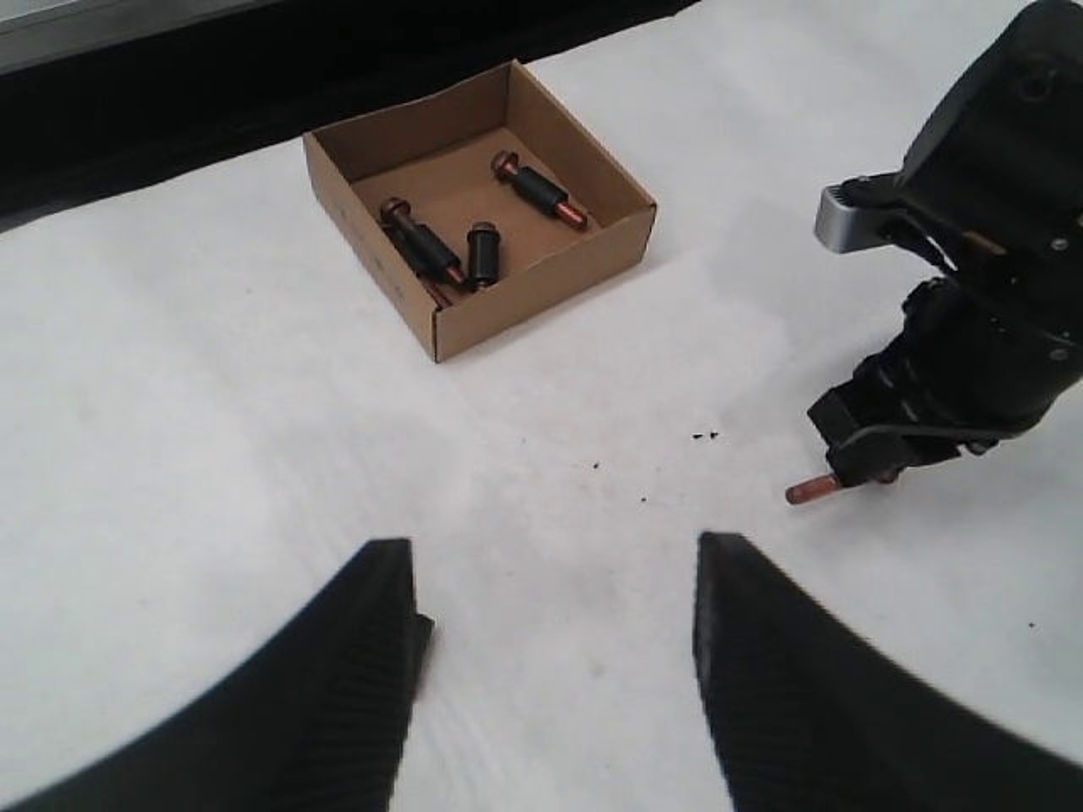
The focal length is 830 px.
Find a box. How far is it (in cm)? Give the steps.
Location: (542, 273)
Opposite edges: (358, 256), (595, 137)
Size in pixels = sqrt((595 - 358)**2 + (256 - 137)**2) = 265 px
Real size ~ 15.7 cm
Distance = focal length * real size / size in pixels = 830 * 15.7 / 265 = 49.2 cm
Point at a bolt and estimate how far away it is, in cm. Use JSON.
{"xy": [813, 491], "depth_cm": 41.6}
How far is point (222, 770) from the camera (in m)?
0.065
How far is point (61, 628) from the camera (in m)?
0.368
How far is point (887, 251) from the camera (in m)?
0.539
